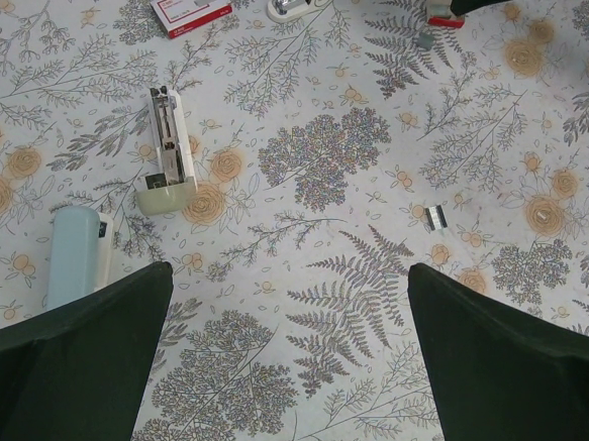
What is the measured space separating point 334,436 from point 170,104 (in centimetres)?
31.3

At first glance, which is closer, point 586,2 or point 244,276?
point 244,276

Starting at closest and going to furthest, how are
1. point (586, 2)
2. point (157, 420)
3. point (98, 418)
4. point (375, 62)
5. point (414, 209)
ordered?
point (98, 418)
point (157, 420)
point (414, 209)
point (375, 62)
point (586, 2)

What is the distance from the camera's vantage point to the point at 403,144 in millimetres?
379

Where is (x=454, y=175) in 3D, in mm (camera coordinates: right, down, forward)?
(154, -44, 378)

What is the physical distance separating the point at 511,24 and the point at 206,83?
0.332 metres

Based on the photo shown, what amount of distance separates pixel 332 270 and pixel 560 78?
0.323 m

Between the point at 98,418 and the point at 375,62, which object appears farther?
the point at 375,62

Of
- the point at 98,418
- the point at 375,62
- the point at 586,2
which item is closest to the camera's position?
the point at 98,418

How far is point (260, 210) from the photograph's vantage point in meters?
0.354

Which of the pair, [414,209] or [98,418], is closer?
[98,418]

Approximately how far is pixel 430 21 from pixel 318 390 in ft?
1.246

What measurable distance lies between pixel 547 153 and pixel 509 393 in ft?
1.280

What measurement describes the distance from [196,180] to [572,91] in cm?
39.9

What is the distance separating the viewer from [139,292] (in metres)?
0.121

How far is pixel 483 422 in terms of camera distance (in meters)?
0.091

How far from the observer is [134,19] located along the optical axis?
0.381 m

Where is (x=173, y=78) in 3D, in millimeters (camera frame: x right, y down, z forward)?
(-115, -135, 372)

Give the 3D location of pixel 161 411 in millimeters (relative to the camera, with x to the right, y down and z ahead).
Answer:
(-107, 153, 314)

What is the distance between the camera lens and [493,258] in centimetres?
36.4

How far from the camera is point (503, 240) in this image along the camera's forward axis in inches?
14.51

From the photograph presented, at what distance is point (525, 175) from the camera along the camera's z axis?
385 mm

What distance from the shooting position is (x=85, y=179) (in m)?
0.345
